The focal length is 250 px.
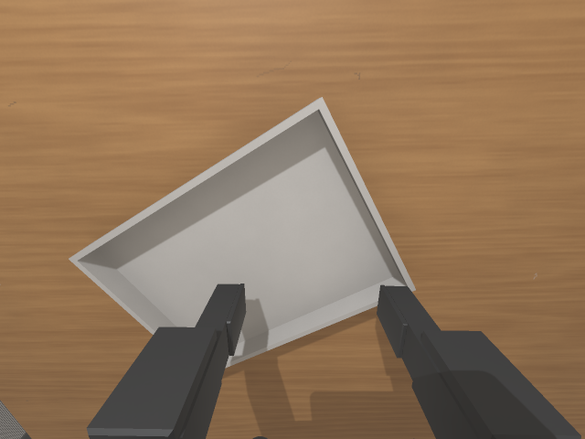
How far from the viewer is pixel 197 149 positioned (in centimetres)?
12.5

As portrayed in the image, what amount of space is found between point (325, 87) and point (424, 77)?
4.3 cm

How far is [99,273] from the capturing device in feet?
0.463

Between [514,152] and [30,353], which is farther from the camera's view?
[30,353]

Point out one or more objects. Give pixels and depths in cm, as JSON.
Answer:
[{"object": "tray", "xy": [257, 240], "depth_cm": 14.2}]

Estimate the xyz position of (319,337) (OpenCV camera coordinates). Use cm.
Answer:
(1.9, 8.4, 17.7)

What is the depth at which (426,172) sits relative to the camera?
0.128 meters

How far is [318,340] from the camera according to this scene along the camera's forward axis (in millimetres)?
178

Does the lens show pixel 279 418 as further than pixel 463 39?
Yes

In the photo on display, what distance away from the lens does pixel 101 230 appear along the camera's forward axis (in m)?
0.144

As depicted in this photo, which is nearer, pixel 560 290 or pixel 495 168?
pixel 495 168

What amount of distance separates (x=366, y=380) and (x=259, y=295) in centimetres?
11.6

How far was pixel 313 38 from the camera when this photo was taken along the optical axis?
10.5cm

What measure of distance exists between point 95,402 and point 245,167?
9.69 inches

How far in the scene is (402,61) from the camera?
0.356ft

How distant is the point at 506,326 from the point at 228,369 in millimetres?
201

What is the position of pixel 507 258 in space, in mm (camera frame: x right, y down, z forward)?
(127, 23, 148)

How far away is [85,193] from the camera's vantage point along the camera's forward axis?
135 millimetres
